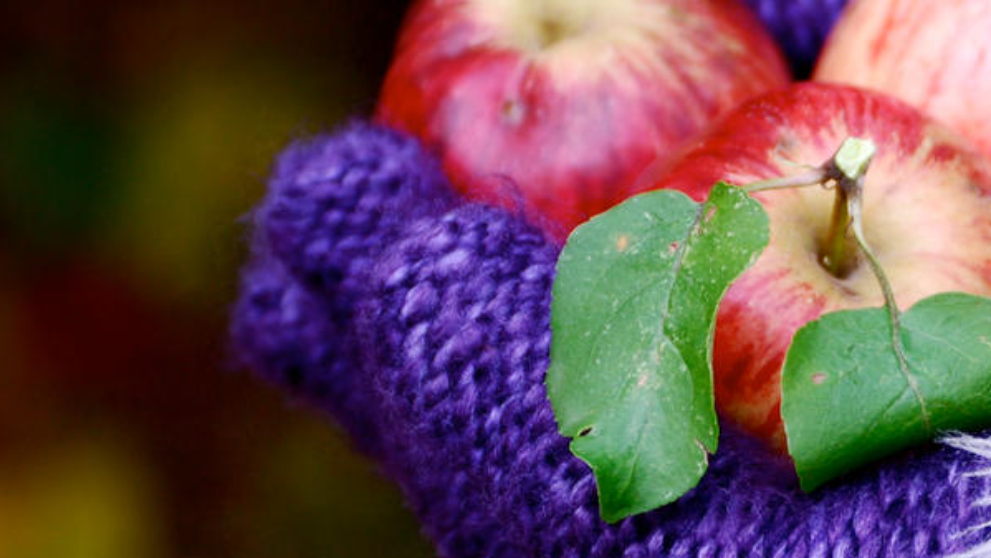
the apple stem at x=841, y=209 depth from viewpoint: 15.1 inches
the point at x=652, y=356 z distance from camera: 13.9 inches
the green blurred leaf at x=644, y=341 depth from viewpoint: 13.9 inches
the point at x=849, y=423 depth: 13.9 inches
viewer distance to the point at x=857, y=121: 15.7 inches
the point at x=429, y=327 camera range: 14.6 inches
